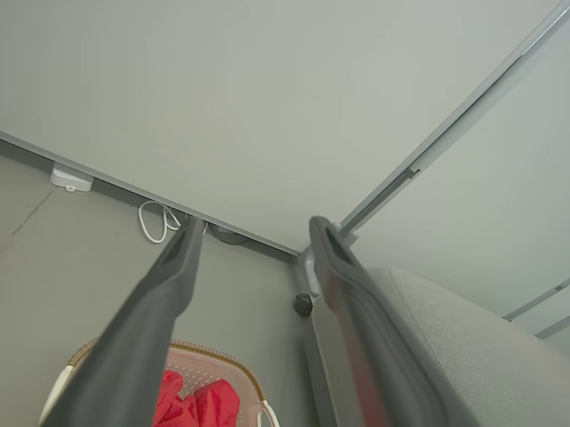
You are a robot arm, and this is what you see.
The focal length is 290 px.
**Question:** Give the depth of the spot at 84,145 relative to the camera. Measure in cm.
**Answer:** 62.8 cm

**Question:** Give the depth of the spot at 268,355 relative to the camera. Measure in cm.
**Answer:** 71.0 cm

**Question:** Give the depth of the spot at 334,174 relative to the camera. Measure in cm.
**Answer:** 79.4 cm

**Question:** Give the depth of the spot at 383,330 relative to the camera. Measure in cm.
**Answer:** 6.3 cm

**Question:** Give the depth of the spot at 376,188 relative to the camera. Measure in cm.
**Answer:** 85.2 cm

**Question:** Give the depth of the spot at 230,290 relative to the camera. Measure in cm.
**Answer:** 77.9 cm

